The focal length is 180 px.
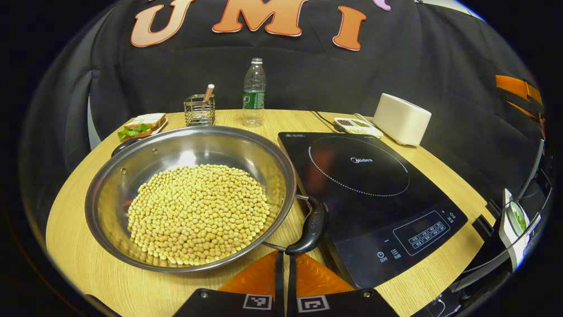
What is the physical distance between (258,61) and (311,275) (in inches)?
21.33

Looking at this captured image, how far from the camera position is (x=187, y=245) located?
15.7cm

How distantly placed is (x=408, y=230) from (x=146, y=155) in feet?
1.39

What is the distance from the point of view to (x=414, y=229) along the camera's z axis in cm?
17.1

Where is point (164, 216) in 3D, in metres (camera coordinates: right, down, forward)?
(-0.154, 0.085, 0.185)

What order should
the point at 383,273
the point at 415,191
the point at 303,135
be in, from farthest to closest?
the point at 303,135 > the point at 415,191 > the point at 383,273

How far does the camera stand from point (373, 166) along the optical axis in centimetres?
30.2

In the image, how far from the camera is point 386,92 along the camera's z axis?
31.68 inches

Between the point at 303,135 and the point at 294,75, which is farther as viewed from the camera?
the point at 294,75

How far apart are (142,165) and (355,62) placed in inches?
36.24

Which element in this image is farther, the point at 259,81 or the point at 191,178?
the point at 259,81

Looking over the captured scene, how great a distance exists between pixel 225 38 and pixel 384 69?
2.598ft

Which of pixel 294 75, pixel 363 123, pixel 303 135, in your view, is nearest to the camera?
pixel 303 135

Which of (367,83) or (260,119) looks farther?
(367,83)

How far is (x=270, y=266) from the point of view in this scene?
0.10 meters

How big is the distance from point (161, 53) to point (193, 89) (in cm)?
27.2

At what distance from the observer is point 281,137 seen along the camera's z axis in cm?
36.7

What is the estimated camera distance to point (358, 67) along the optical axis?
27.88 inches

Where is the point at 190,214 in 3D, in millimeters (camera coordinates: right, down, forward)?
(-119, 81, 202)

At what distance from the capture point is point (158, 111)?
2.258ft

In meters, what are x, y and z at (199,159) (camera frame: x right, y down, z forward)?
(-0.148, 0.002, 0.297)

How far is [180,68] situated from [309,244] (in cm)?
84.3

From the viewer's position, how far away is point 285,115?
0.68 metres
